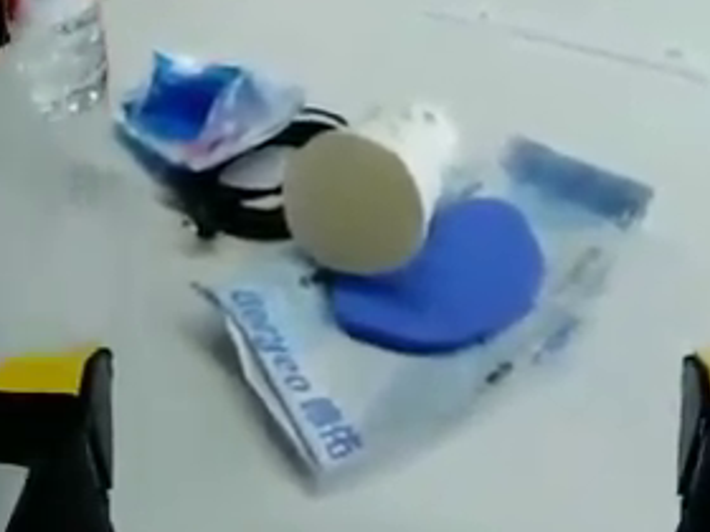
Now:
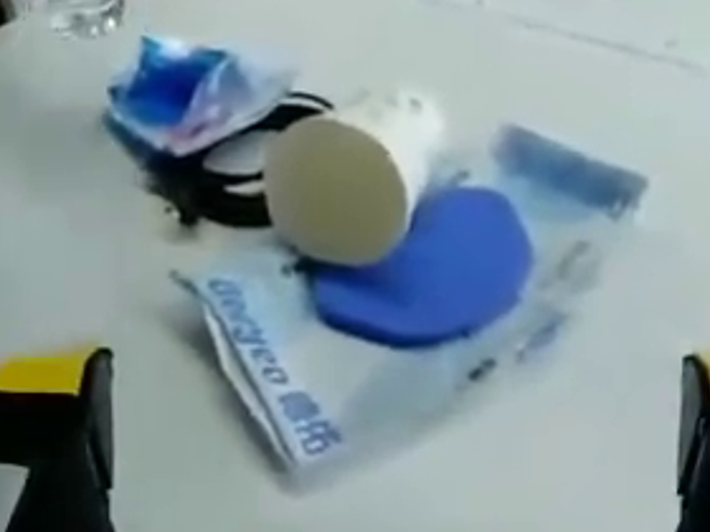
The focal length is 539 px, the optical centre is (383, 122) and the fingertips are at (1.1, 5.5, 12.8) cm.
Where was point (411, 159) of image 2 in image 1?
[427, 171]
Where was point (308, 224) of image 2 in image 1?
[326, 236]
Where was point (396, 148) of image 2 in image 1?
[413, 161]
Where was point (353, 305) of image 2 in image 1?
[371, 313]
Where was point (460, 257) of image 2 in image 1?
[474, 266]
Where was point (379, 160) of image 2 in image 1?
[396, 173]
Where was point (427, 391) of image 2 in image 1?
[446, 394]
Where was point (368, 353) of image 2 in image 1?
[387, 359]
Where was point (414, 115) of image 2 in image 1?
[428, 128]
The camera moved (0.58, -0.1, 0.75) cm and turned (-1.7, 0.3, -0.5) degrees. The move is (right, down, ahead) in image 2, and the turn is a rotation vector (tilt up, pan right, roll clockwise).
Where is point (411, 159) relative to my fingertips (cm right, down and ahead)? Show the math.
Same point in image 1: (427, 171)
Lens distortion: small
Without the rotation = (427, 171) rotated by (1.7, -0.3, 0.5) degrees = (424, 155)
Shift in x = 424 - 411 = 13 px
Pixels from centre = 424 - 383 = 41 px
Depth = (focal length * move right - pixels from centre * move ahead) / shift = (539 * 0.58 - 41 * 0.75) / 13 = (312.62 - 30.75) / 13 = 281.87 / 13 = 21.7 cm
Right of the camera = (x - centre x) * depth / focal length = (411 - 383) * 21.7 / 539 = 1.1 cm
Down from the camera = (y - centre y) * depth / focal length = (159 - 122) * 21.7 / 539 = 1.5 cm
Offset = (right, down, depth) - fingertips = (1.1, 1.5, 21.7) - (1.1, 5.5, 12.8) = (0.0, -4.0, 8.9) cm
If I closed now, would that point be between the fingertips? no
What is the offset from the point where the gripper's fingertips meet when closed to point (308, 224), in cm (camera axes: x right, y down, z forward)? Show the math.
Same point in image 1: (326, 236)
Lens distortion: small
Without the rotation = (326, 236) rotated by (1.7, -0.3, 0.5) degrees = (323, 219)
Shift in x = 323 - 308 = 15 px
Pixels from centre = 323 - 383 = -60 px
Depth = (focal length * move right - pixels from centre * move ahead) / shift = (539 * 0.58 - (-60) * 0.75) / 15 = (312.62 - (-45)) / 15 = 357.62 / 15 = 23.8 cm
Right of the camera = (x - centre x) * depth / focal length = (308 - 383) * 23.8 / 539 = -3.3 cm
Down from the camera = (y - centre y) * depth / focal length = (224 - 122) * 23.8 / 539 = 4.5 cm
Offset = (right, down, depth) - fingertips = (-3.3, 4.5, 23.8) - (1.1, 5.5, 12.8) = (-4.4, -1.0, 11.0) cm
If I closed now, would that point be between the fingertips? no
